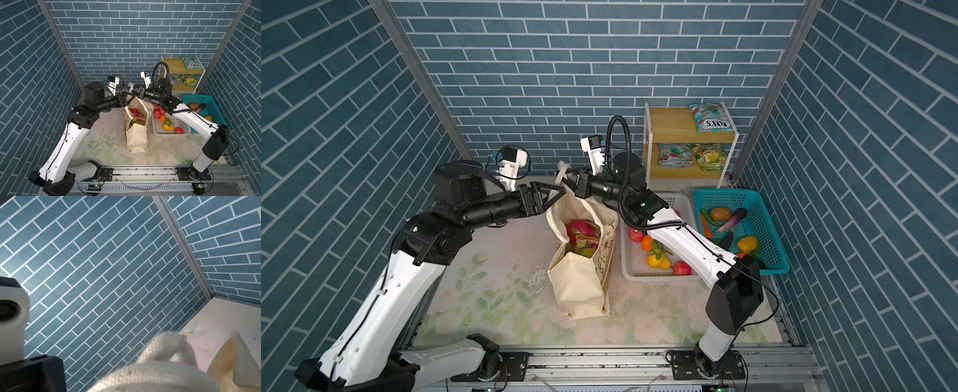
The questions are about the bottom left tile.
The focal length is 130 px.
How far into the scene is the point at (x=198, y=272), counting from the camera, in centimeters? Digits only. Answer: 67.8
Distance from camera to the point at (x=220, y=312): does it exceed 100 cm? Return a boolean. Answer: False
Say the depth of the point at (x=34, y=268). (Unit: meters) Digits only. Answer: 0.522
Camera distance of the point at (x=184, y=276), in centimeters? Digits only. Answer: 68.8
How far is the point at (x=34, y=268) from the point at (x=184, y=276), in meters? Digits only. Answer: 0.689
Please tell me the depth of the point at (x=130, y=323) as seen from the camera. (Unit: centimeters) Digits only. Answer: 65.2
